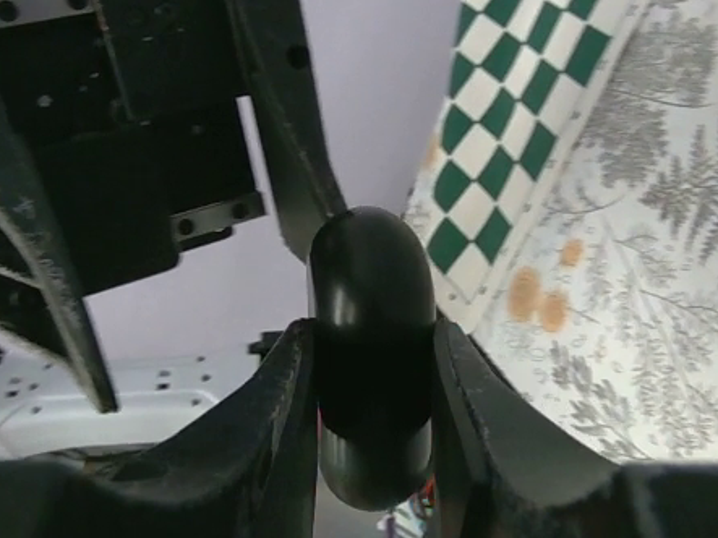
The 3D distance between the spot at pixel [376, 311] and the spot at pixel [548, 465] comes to 0.06 m.
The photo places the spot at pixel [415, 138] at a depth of 0.79 m.
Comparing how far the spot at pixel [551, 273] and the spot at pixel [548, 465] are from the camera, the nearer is the spot at pixel [548, 465].
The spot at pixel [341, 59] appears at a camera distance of 0.74 m.
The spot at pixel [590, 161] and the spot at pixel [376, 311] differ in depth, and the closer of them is the spot at pixel [376, 311].
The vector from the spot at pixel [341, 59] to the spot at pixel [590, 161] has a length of 0.37 m.
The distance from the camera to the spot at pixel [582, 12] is 0.48 m.
